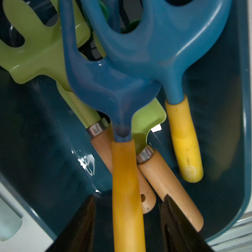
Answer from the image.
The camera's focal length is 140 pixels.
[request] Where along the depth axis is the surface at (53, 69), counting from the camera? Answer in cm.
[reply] 10.9
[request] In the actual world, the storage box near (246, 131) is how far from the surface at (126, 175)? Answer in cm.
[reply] 8.4
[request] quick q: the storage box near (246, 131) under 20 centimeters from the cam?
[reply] yes
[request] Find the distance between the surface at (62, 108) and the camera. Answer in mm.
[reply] 141
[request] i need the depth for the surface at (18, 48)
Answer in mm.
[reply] 100
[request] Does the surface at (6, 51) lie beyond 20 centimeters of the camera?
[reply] no
